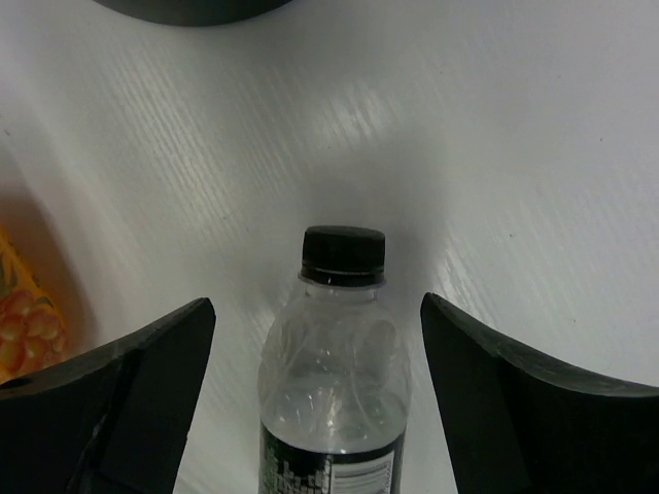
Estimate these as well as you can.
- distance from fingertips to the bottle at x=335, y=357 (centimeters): 2.1
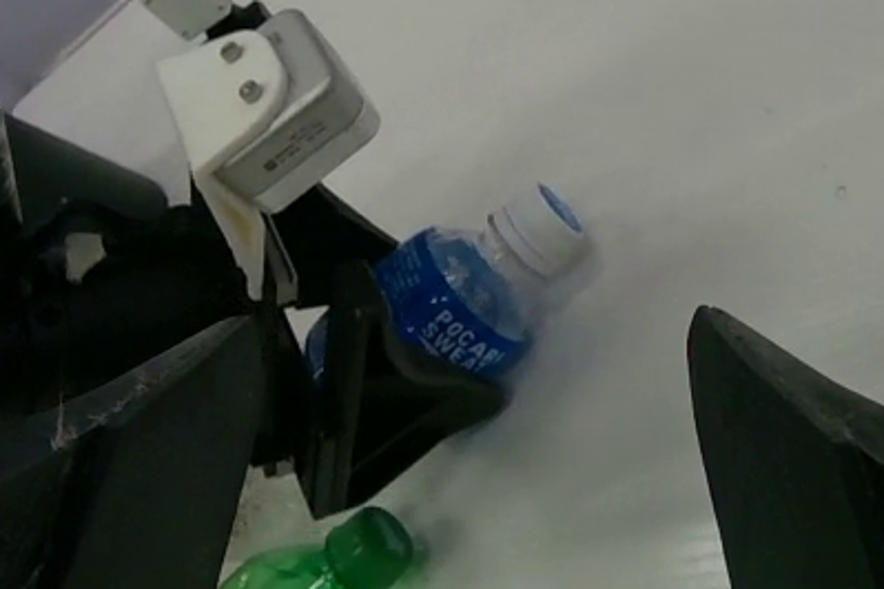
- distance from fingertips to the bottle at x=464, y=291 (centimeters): 17.1
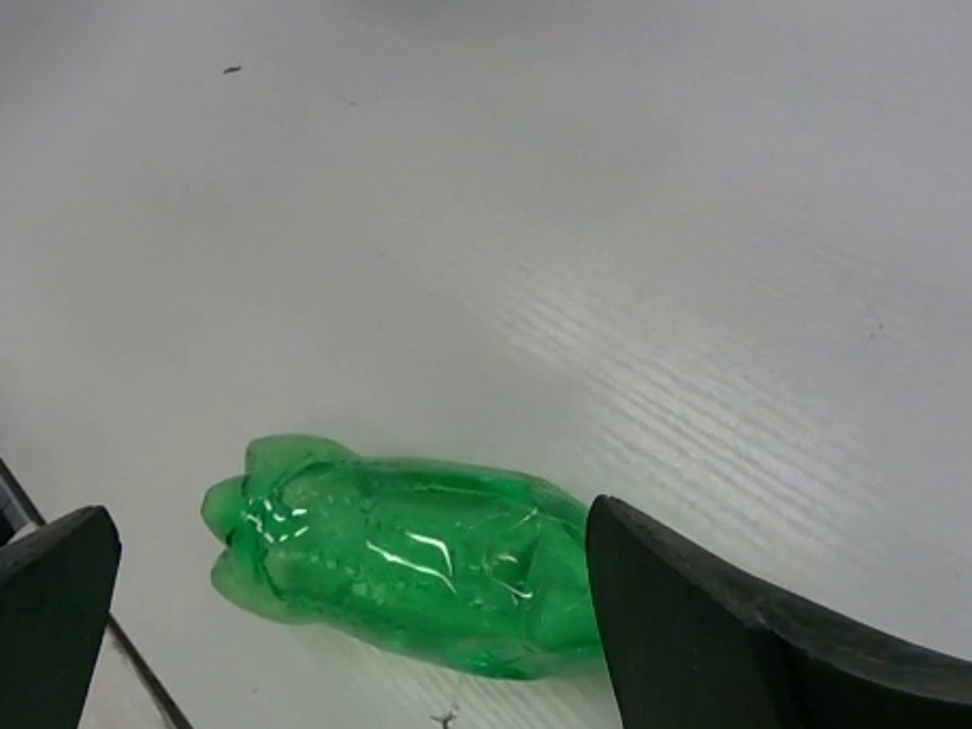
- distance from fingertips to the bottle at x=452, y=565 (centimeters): 9.4
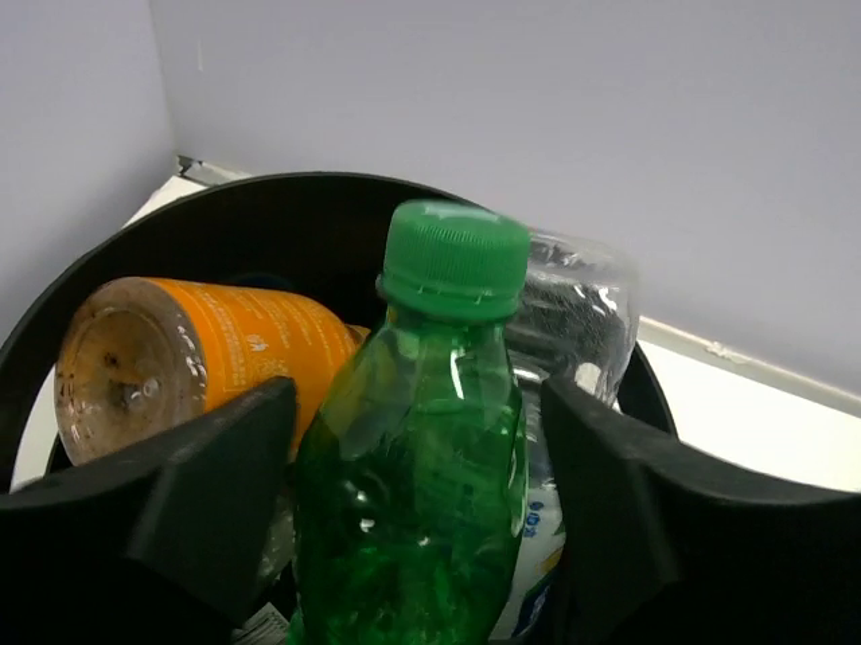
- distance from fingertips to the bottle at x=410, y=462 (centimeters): 3.1
